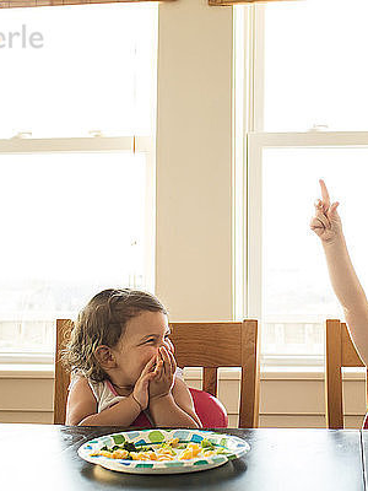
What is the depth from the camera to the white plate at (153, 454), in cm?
109.4
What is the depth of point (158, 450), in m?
1.077
